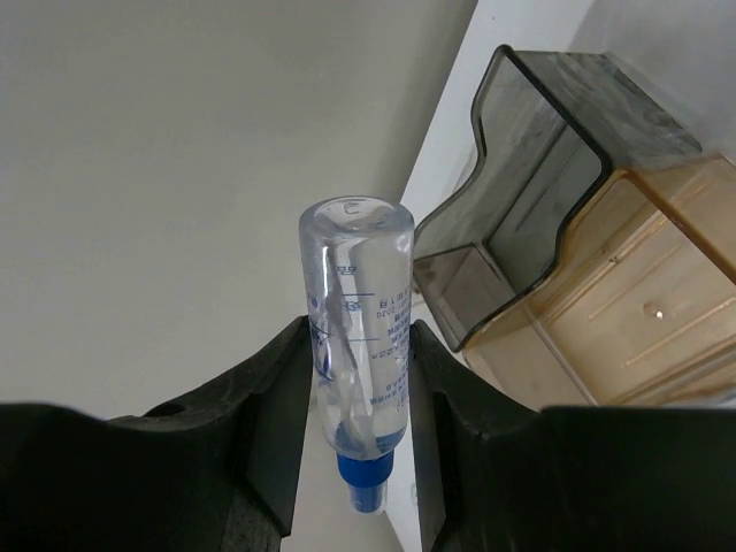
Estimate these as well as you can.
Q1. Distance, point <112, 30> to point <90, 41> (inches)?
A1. approx. 0.4 in

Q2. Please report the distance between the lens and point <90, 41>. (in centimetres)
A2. approx. 20.0 cm

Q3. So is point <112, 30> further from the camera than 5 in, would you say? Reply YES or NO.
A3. YES

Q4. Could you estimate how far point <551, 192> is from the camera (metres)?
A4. approx. 0.261 m

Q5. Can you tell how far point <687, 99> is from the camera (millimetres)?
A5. approx. 194 mm

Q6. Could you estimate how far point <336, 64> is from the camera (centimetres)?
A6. approx. 27.6 cm

